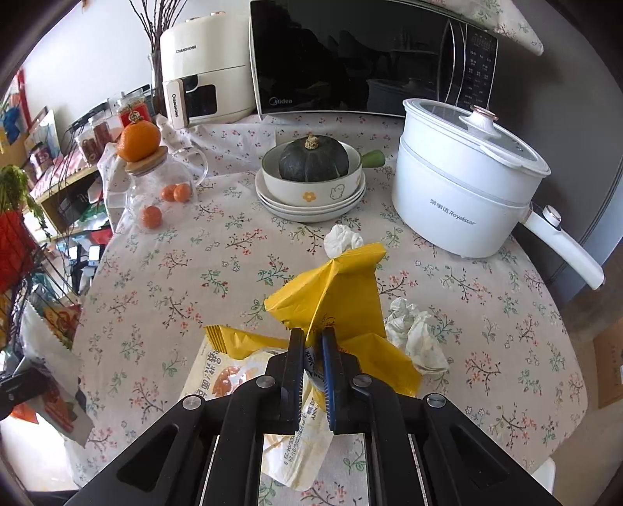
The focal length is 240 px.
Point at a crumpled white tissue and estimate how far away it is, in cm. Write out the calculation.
Position in the image: (342, 239)
Edge pixels: (323, 246), (355, 232)
Size in the image = sqrt((355 - 323)^2 + (246 - 232)^2) = 35 px
Actual size: about 4.3 cm
Distance from the camera = focal length * actual size / size in the image = 240 * 4.3 / 35 = 29.5 cm
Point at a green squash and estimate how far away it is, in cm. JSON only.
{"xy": [314, 161], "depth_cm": 28.3}
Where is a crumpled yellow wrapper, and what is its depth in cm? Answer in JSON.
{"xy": [342, 287], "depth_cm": 11.8}
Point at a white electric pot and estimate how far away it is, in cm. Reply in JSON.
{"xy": [462, 195], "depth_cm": 23.0}
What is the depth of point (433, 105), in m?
0.27
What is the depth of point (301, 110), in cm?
35.9
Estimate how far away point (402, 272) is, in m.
0.29
